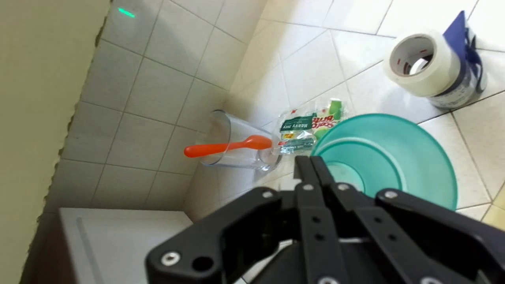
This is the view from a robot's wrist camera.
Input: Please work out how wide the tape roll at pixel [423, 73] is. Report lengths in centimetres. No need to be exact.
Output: 7
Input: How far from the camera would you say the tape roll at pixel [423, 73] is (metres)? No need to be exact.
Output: 0.28
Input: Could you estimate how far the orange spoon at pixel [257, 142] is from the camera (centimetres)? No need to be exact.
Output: 48
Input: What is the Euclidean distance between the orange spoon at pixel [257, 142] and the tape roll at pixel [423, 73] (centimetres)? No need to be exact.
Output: 27
